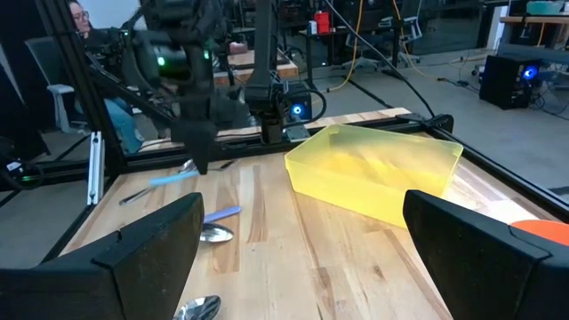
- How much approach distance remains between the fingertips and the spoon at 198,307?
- Approx. 143 mm.
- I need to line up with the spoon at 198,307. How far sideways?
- Roughly 104 mm to the left for the spoon at 198,307.
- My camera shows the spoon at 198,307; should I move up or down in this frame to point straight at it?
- The gripper should go down.
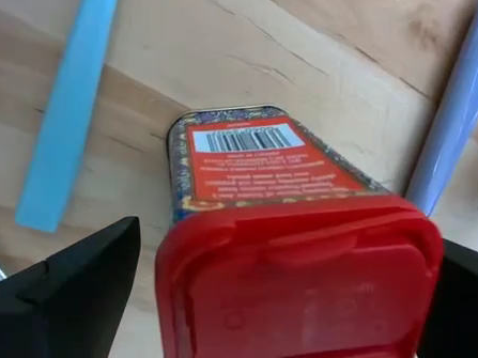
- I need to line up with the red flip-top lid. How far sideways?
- Roughly 2 mm to the right for the red flip-top lid.
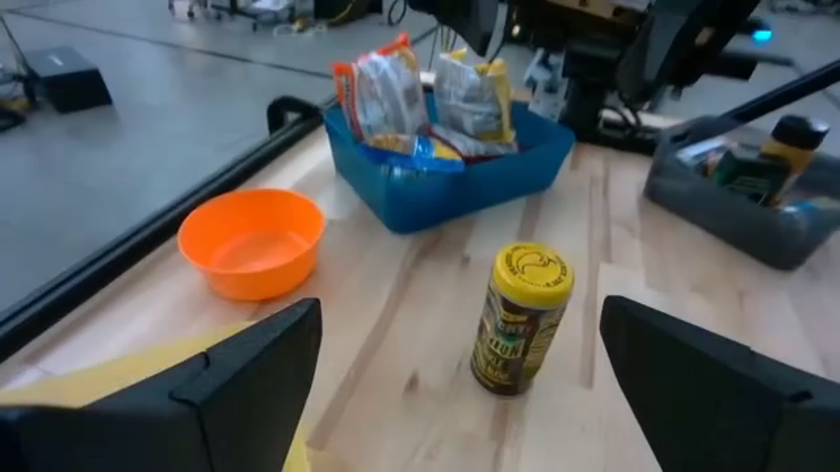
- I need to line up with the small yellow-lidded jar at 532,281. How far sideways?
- Roughly 52 mm to the right for the small yellow-lidded jar.
